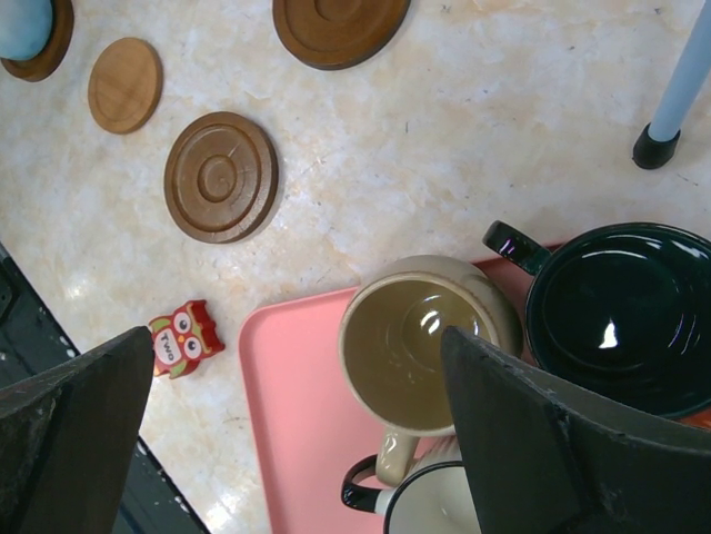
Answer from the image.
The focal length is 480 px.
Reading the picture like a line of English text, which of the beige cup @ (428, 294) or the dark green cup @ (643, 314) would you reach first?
The beige cup

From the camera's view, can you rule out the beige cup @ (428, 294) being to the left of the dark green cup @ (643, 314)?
No

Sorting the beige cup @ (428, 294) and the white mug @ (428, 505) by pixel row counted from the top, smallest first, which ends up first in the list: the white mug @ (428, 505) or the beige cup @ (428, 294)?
The beige cup

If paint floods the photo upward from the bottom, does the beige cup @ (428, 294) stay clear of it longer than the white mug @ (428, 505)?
Yes

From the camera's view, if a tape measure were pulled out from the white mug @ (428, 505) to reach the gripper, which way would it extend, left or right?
Left

